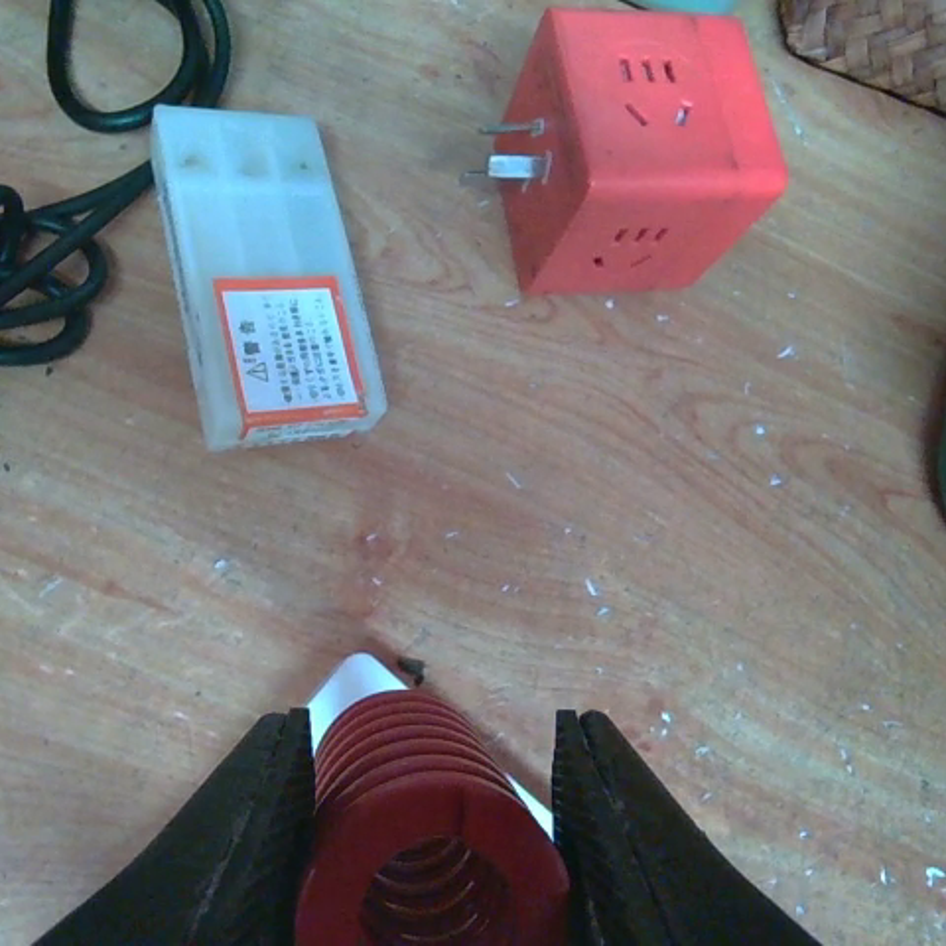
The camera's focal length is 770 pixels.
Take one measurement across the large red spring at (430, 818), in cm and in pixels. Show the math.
Actual size ≈ 2.5 cm
Opposite edges: (318, 818), (533, 818)
Size in pixels = 533 - 318 = 215 px
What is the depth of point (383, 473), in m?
0.222
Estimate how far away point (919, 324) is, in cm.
27.4
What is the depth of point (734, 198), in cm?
20.4
